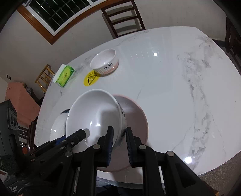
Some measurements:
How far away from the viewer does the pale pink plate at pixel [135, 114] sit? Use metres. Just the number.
0.160
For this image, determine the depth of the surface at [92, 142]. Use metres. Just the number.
0.169
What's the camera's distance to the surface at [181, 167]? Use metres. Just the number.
0.046
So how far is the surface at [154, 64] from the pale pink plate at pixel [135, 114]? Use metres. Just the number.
0.221
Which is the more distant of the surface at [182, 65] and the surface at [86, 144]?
surface at [182, 65]
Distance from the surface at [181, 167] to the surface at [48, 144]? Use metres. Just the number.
0.201
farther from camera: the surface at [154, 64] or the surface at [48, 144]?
surface at [154, 64]
